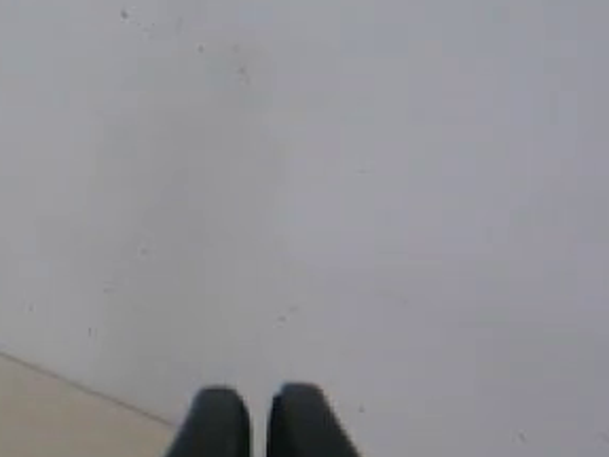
proximity winner the spot at pixel x=56, y=248 vs the spot at pixel x=432, y=263 = spot at pixel x=432, y=263
depth gap the spot at pixel x=77, y=210 vs the spot at pixel x=354, y=66 (cm) = 13.0
nearer item, the spot at pixel x=453, y=5 vs the spot at pixel x=108, y=403 = spot at pixel x=453, y=5
the spot at pixel x=299, y=343 depth value (cm) = 69.5
est. distance the spot at pixel x=354, y=66 to the spot at pixel x=56, y=248 (cm) = 28.2
